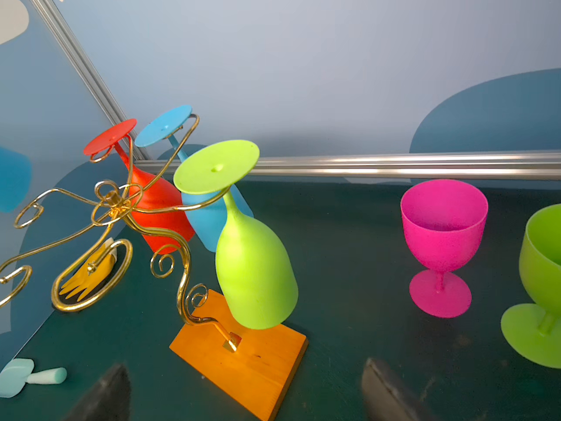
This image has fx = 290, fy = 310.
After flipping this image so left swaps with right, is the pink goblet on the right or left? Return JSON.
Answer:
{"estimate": "left"}
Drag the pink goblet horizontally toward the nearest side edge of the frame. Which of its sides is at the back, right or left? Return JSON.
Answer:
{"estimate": "left"}
